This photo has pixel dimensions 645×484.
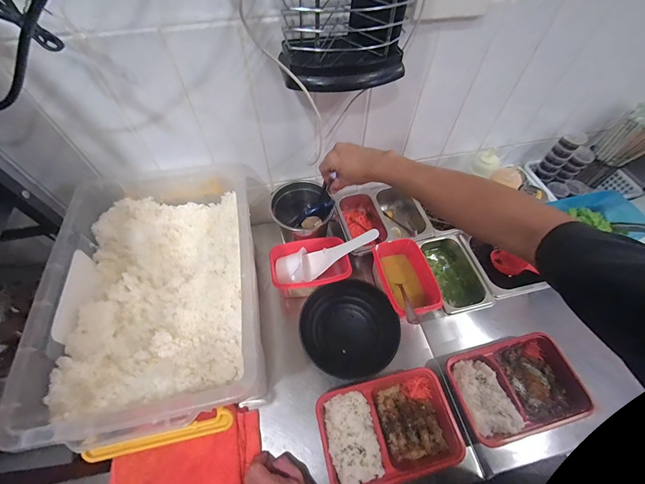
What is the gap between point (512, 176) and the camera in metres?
0.585

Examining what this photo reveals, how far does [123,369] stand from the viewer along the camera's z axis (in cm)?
42.9

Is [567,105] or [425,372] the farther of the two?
[567,105]

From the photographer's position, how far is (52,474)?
1.233 ft

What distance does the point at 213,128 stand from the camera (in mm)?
511

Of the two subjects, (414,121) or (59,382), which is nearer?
(59,382)

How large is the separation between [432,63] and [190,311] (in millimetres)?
606

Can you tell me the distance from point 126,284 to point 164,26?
15.33 inches

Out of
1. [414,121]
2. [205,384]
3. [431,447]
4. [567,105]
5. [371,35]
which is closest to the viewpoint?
[371,35]

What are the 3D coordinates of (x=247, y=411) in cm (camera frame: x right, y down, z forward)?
(-13.2, 29.9, 50.7)

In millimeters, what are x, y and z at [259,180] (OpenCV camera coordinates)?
(-137, -135, 627)

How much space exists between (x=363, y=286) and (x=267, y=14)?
1.562 feet

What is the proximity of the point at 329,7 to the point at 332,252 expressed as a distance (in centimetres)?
40.5

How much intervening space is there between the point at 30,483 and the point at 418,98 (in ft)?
2.658

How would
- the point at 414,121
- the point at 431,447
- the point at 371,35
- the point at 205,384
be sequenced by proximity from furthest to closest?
1. the point at 414,121
2. the point at 431,447
3. the point at 205,384
4. the point at 371,35

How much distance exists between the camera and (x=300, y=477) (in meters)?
0.445

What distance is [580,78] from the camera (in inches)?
27.55

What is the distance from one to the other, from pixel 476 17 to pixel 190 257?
646 mm

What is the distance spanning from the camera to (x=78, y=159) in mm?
498

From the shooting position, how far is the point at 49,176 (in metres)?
0.517

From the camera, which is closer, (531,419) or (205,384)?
(205,384)

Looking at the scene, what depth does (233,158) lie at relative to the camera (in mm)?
569

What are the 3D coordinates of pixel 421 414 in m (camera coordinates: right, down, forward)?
(0.169, 0.296, 0.494)
